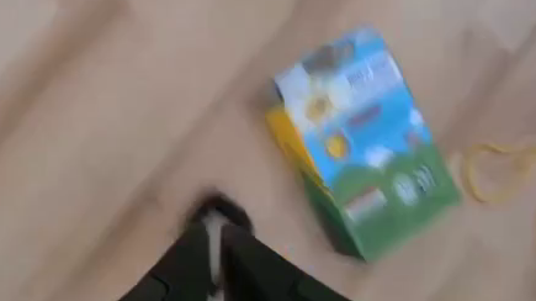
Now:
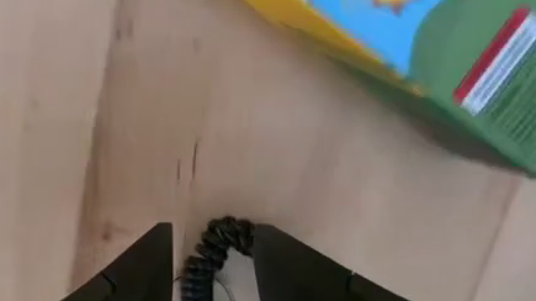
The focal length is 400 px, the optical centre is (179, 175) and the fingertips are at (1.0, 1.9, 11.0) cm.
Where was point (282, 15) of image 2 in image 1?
[287, 139]
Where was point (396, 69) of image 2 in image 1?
[325, 182]
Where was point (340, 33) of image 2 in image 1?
[309, 156]
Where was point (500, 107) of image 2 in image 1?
[360, 224]
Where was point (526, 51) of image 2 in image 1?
[376, 206]
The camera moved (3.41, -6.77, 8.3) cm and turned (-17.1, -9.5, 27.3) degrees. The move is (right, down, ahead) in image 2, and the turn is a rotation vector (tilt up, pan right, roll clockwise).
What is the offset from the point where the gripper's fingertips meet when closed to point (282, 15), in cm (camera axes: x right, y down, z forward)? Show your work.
Match in image 1: (287, 139)
Lens distortion: small
With the camera's turn undone = (287, 139) rotated by (17.1, 9.5, -27.3) degrees = (310, -63)
Parallax in y = -63 - 15 = -78 px
Pixels from centre = -63 - 175 = -238 px
Depth = (focal length * move down - pixels from centre * move ahead) / parallax = (400 * (-6.77) - (-238) * 8.3) / (-78) = (-2708 - (-1975.4)) / (-78) = -732.6 / (-78) = 9.4 cm
Right of the camera = (x - centre x) * depth / focal length = (282 - 179) * 9.4 / 400 = 2.4 cm
Down from the camera = (y - centre y) * depth / focal length = (15 - 175) * 9.4 / 400 = -3.8 cm
Offset = (right, down, depth) - fingertips = (2.4, -3.8, 9.4) - (1.0, 1.9, 11.0) = (1.4, -5.7, -1.6) cm
If I closed now, would that point be between the fingertips? no
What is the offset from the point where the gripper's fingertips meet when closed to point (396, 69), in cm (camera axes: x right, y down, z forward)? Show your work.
Match in image 1: (325, 182)
Lens distortion: small
With the camera's turn undone = (325, 182) rotated by (17.1, 9.5, -27.3) degrees = (371, -38)
Parallax in y = -38 - 69 = -107 px
Pixels from centre = -38 - 175 = -213 px
Depth = (focal length * move down - pixels from centre * move ahead) / parallax = (400 * (-6.77) - (-213) * 8.3) / (-107) = (-2708 - (-1767.9)) / (-107) = -940.1 / (-107) = 8.8 cm
Right of the camera = (x - centre x) * depth / focal length = (396 - 179) * 8.8 / 400 = 4.8 cm
Down from the camera = (y - centre y) * depth / focal length = (69 - 175) * 8.8 / 400 = -2.3 cm
Offset = (right, down, depth) - fingertips = (4.8, -2.3, 8.8) - (1.0, 1.9, 11.0) = (3.8, -4.2, -2.2) cm
If I closed now, would that point be between the fingertips? no
